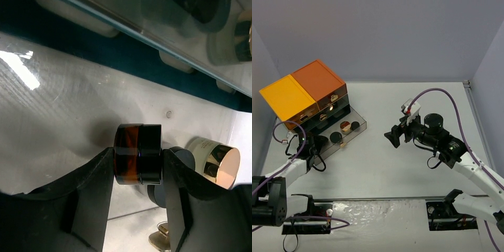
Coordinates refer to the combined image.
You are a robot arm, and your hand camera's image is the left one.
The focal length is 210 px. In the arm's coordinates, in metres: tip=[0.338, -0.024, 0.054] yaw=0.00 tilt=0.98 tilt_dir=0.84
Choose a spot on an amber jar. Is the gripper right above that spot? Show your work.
Amber jar: pixel (137, 153)
Where the gripper would land: (138, 152)
Offset right in the picture ~ -0.011 m
Offset up in the picture ~ 0.004 m
Picture right, in the arm's axes = (cos(yaw), sin(yaw)) = (cos(0.00), sin(0.00)) = (1.000, 0.000)
Picture up, in the arm's axes = (-sin(yaw), cos(yaw)) = (0.000, 1.000)
Move = offset right * picture right + offset up * picture up = -0.011 * (1.000, 0.000) + 0.004 * (0.000, 1.000) = (-0.011, 0.004) m
New position = tip + move = (0.338, -0.024) + (-0.011, 0.004) = (0.327, -0.020) m
Length of the move = sqrt((-0.011)**2 + 0.004**2) = 0.012 m
Lined up (within 0.02 m)? 0.012 < 0.02, so yes
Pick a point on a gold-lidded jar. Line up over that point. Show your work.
Gold-lidded jar: pixel (219, 164)
Where the gripper would land: (138, 152)
Offset right in the picture ~ 0.106 m
Offset up in the picture ~ -0.036 m
Picture right, in the arm's axes = (cos(yaw), sin(yaw)) = (cos(0.00), sin(0.00)) = (1.000, 0.000)
Picture up, in the arm's axes = (-sin(yaw), cos(yaw)) = (0.000, 1.000)
Move = offset right * picture right + offset up * picture up = 0.106 * (1.000, 0.000) + (-0.036) * (0.000, 1.000) = (0.106, -0.036) m
New position = tip + move = (0.338, -0.024) + (0.106, -0.036) = (0.444, -0.060) m
Length of the move = sqrt(0.106**2 + (-0.036)**2) = 0.112 m
Lined up before moving (within 0.02 m)? 0.112 >= 0.02, so no
